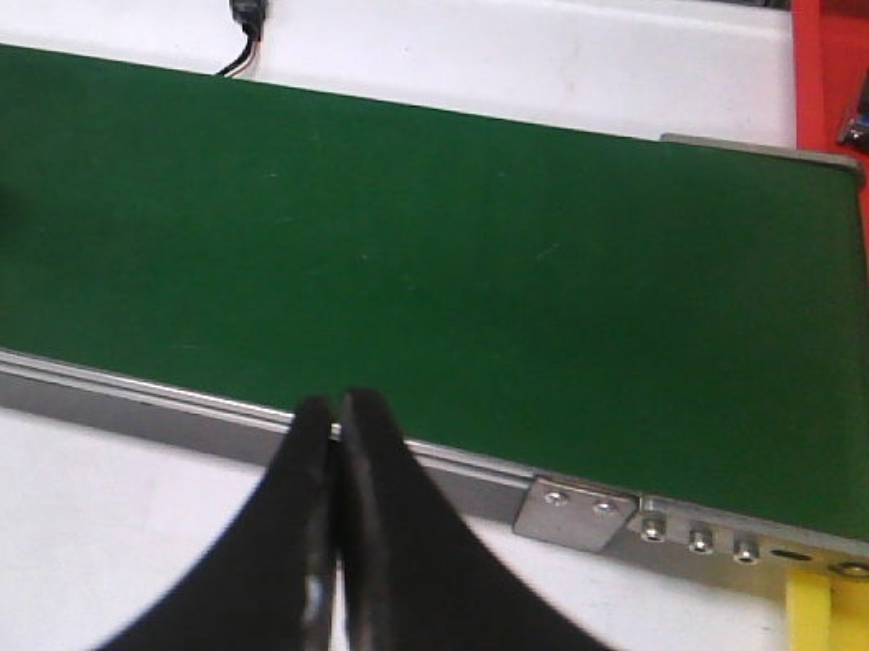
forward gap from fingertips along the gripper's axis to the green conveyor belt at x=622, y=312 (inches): 6.7
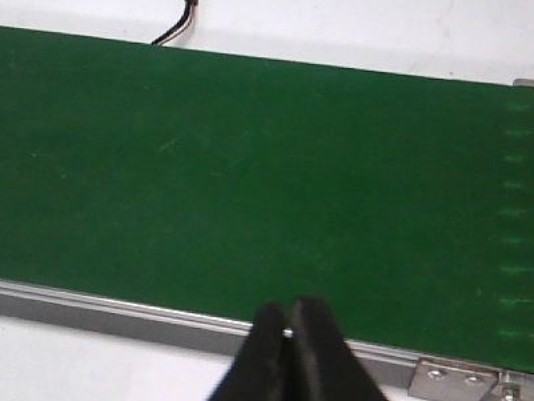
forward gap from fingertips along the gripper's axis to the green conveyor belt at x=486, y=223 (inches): 7.2
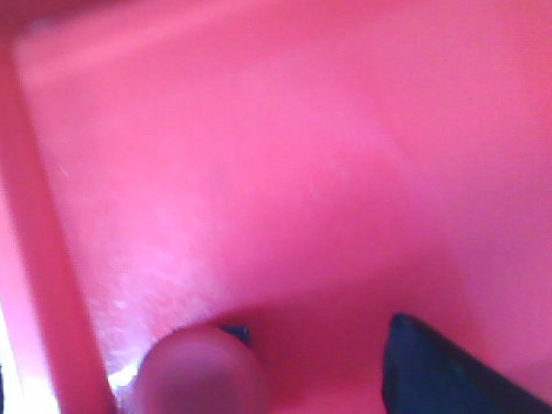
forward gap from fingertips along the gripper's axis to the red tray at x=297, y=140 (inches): 5.6
